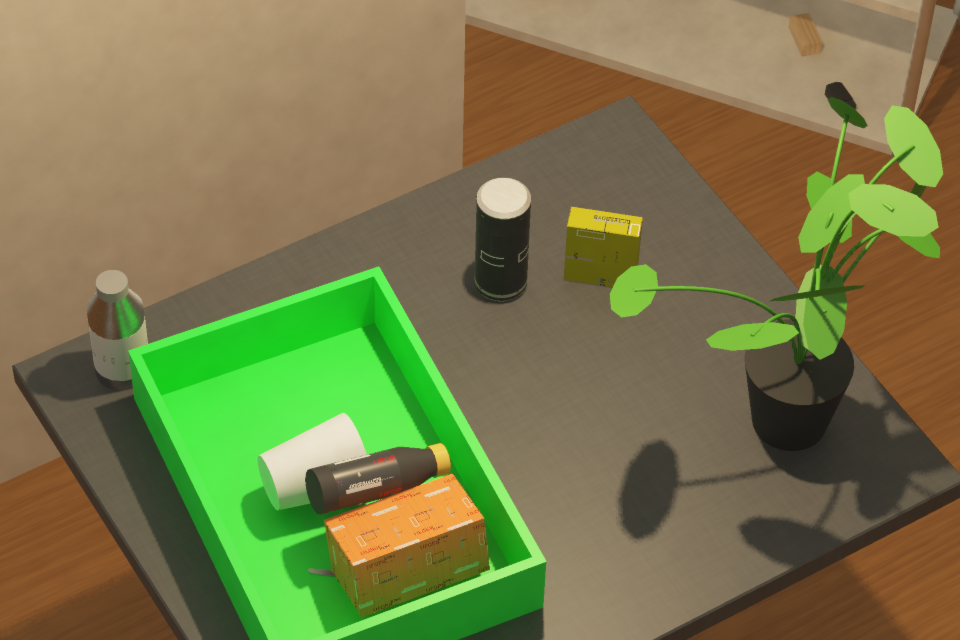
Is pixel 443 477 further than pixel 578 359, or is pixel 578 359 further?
pixel 578 359

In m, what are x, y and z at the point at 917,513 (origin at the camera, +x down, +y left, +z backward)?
(0.185, -0.418, -2.729)

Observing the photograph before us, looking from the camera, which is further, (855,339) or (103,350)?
(855,339)

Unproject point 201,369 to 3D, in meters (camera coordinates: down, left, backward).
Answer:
(0.048, 0.271, -2.775)

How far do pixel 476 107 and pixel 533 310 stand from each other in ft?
3.73

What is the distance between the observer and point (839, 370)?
2.70 m

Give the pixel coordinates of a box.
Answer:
(600, 246)

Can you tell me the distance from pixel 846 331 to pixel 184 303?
115.7 cm

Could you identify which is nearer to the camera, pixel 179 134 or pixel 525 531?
pixel 525 531

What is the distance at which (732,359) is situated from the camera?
2.82 m

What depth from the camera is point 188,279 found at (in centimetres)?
345.7

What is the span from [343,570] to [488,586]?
0.449ft

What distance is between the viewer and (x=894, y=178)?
388.7cm

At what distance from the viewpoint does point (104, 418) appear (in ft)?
9.07

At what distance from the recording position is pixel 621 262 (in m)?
2.85

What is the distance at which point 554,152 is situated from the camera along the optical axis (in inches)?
117.85

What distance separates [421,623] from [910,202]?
0.57m

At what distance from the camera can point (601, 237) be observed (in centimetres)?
282.3
